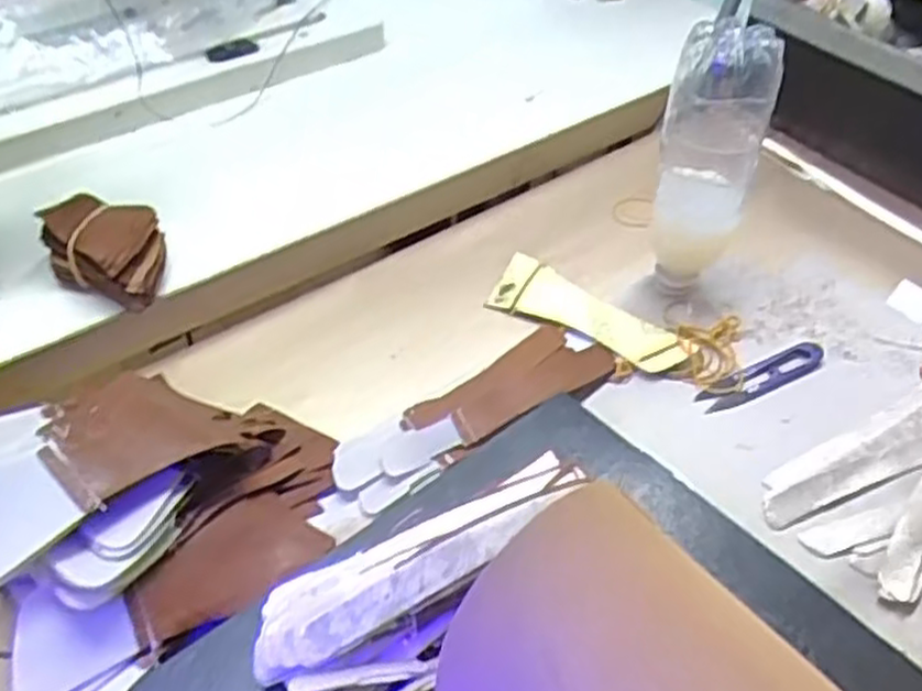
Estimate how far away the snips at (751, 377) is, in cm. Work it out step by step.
Edges: (695, 401), (819, 344)
Physical span ≈ 9.3 cm
Apparent span = √((819 - 695)² + (401 - 344)²) = 136 px
Focal length ≈ 840 px
Depth = focal length · physical span / apparent span = 840 · 9.3 / 136 = 57.4 cm
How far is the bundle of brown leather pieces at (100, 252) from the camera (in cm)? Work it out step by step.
Edges: (41, 240), (165, 240)
Physical span ≈ 8.6 cm
Apparent span = 165 - 41 = 124 px
Depth = focal length · physical span / apparent span = 840 · 8.6 / 124 = 58.3 cm
